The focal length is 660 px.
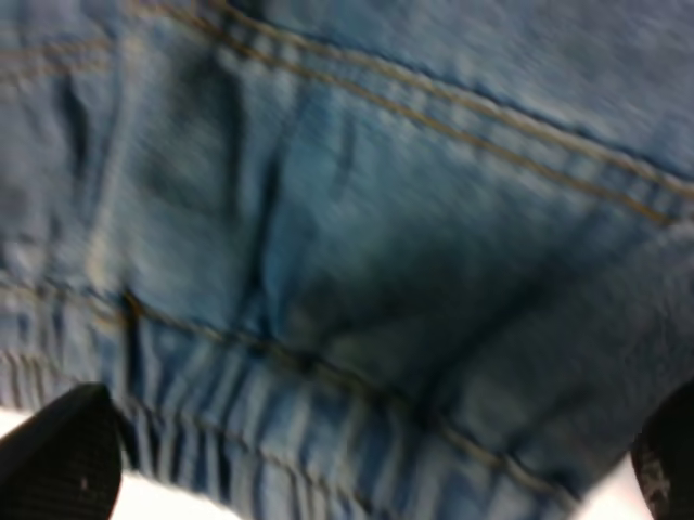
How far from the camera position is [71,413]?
11.0 cm

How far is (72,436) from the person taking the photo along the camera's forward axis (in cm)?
10.9

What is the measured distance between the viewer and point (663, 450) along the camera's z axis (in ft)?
0.375
